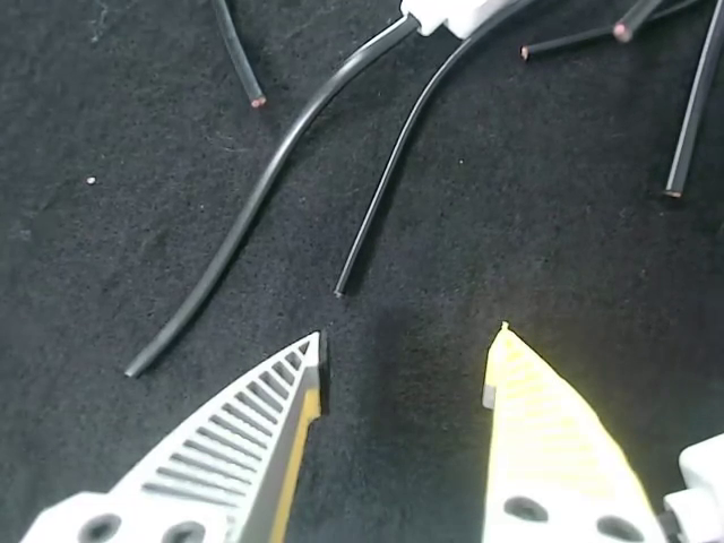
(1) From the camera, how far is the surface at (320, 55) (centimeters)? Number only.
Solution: 14.4
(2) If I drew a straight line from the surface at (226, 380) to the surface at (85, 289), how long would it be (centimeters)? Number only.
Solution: 4.9
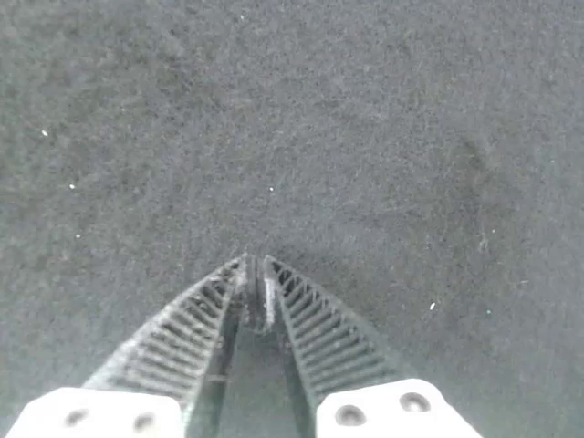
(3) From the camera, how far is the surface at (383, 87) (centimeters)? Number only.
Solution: 14.8
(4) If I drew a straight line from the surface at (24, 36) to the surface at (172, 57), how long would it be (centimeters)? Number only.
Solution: 4.4
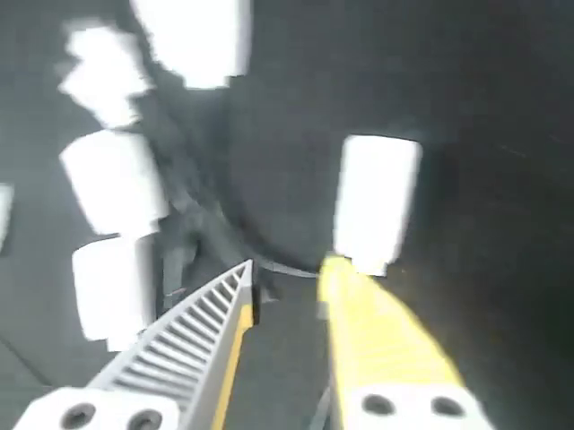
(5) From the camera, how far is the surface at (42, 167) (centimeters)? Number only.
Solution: 25.2
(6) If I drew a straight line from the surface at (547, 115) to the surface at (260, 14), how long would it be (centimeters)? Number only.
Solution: 14.5
